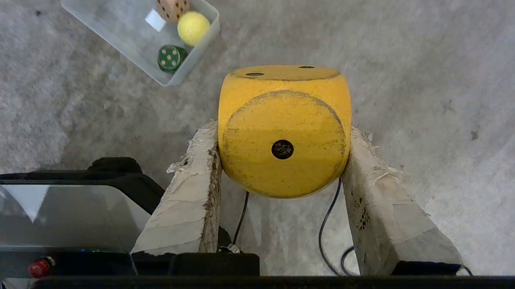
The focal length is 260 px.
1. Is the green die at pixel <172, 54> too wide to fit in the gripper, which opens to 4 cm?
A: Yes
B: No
A
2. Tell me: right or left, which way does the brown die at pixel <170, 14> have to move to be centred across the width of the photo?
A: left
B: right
B
